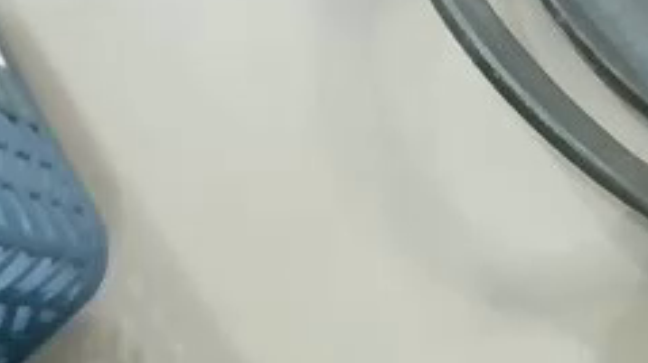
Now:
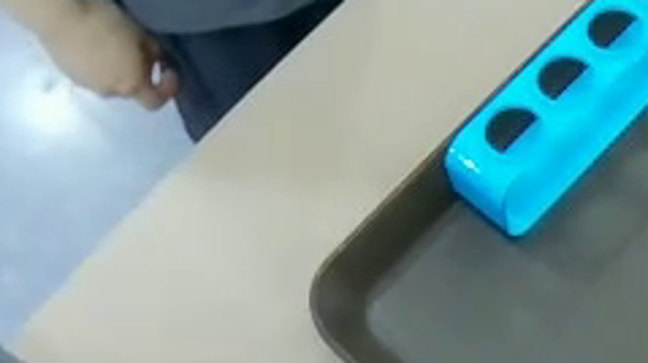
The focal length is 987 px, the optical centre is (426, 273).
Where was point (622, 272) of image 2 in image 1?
out of view
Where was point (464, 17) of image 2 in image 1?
out of view
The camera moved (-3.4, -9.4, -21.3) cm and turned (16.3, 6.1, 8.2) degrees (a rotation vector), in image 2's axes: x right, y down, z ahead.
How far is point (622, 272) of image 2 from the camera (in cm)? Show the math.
Match in image 1: out of view, so can't triangulate
Estimated depth ≈ 49.6 cm
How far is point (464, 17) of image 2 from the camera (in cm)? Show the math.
Match in image 1: out of view, so can't triangulate
Estimated depth ≈ 56.7 cm
